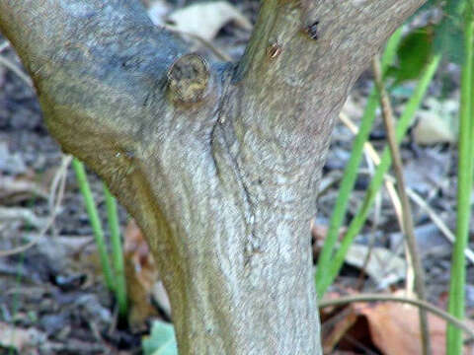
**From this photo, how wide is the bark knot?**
Roughly 0.022 m.

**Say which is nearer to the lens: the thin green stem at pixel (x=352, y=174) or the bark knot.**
The bark knot.

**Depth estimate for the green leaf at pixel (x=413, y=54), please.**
Roughly 0.721 m.

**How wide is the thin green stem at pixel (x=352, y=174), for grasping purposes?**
Roughly 0.008 m.

